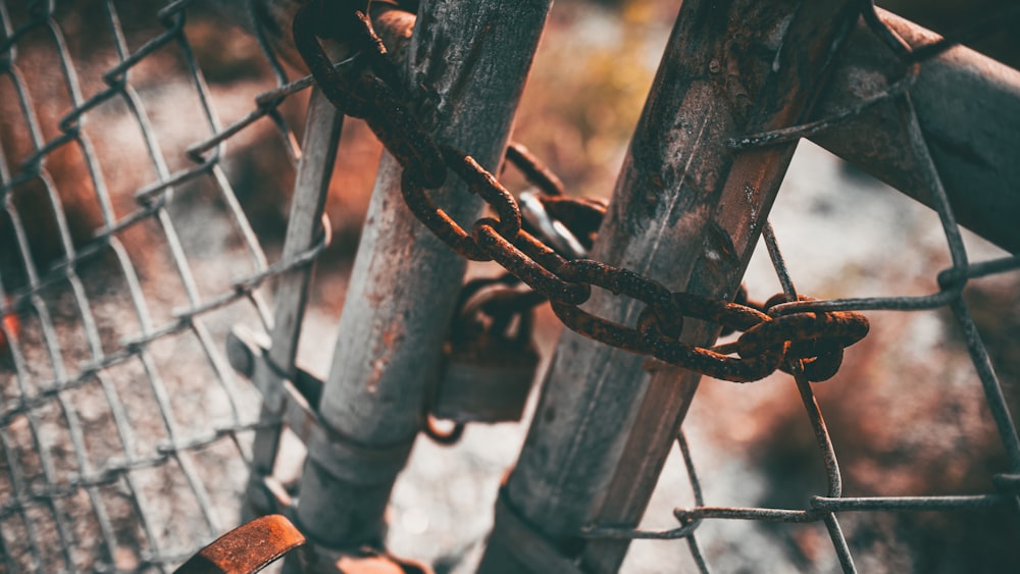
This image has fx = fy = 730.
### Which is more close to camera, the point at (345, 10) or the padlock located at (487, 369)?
the point at (345, 10)

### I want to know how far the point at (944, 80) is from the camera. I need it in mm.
approximately 197 mm

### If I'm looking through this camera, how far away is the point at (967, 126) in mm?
approximately 196 mm

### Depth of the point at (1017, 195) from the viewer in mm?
approximately 193 mm

